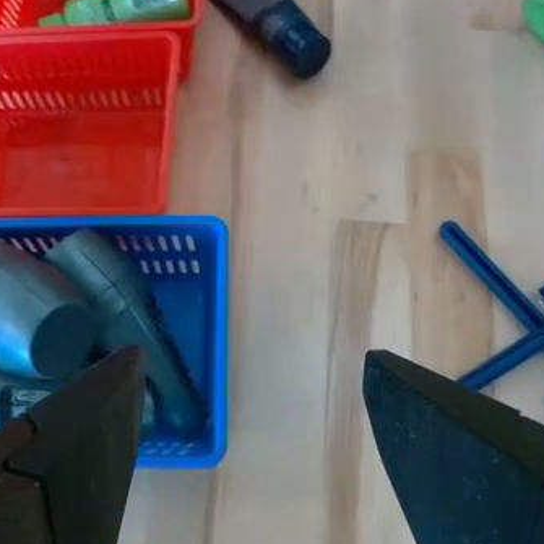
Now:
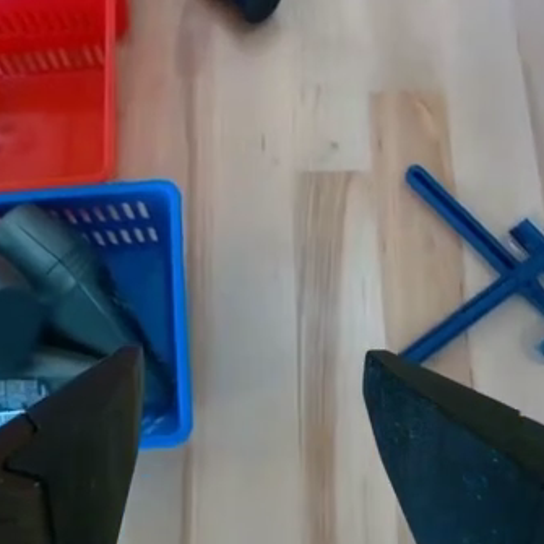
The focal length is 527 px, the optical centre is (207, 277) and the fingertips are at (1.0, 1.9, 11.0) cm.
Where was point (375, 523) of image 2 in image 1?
out of view
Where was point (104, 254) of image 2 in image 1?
[151, 281]
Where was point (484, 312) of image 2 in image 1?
[511, 366]
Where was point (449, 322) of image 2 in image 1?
[475, 373]
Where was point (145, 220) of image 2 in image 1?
[190, 252]
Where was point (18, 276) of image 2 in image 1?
[78, 294]
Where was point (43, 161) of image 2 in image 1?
[97, 190]
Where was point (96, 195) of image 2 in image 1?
[149, 226]
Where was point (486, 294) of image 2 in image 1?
[514, 349]
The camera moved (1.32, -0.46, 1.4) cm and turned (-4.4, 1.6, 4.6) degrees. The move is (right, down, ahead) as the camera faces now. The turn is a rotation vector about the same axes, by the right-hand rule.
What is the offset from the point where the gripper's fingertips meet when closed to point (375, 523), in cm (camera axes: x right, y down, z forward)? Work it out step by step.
In image 1: out of view, so can't triangulate
Depth by eye ~ 26.4 cm
Right of the camera = (x - centre x) * depth / focal length = (375 - 207) * 26.4 / 527 = 8.4 cm
Down from the camera = (y - centre y) * depth / focal length = (523 - 277) * 26.4 / 527 = 12.3 cm
From the fingertips = (right, down, depth) - fingertips = (8.4, 12.3, 26.4) - (1.0, 1.9, 11.0) = (7.4, 10.4, 15.4) cm
Is that point where the fingertips would close? no
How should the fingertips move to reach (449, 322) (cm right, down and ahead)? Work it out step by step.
In image 1: (475, 373)
Lens distortion: small, but the shift is too small to rely on once the turn is undone
Depth by eye ~ 27.4 cm
Right of the camera = (x - centre x) * depth / focal length = (449 - 207) * 27.4 / 527 = 12.6 cm
Down from the camera = (y - centre y) * depth / focal length = (322 - 277) * 27.4 / 527 = 2.3 cm
From the fingertips = (right, down, depth) - fingertips = (12.6, 2.3, 27.4) - (1.0, 1.9, 11.0) = (11.6, 0.4, 16.4) cm
Is that point where the fingertips would close? no
